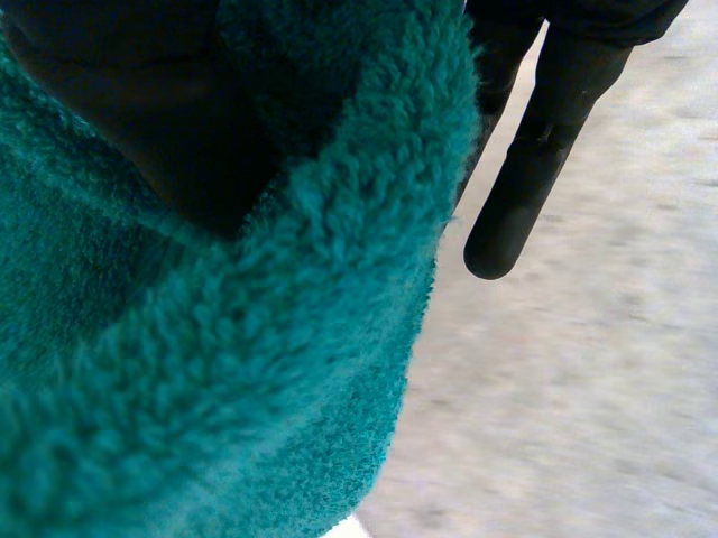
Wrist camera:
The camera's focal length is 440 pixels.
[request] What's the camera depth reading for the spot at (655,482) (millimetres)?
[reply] ~439 mm
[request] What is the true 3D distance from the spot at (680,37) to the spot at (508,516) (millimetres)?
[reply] ~626 mm
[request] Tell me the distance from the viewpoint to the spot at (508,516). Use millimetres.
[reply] ~469 mm
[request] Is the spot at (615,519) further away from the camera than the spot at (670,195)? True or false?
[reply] false
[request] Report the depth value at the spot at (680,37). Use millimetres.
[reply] ~566 mm
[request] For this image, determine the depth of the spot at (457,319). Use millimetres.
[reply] ~547 mm
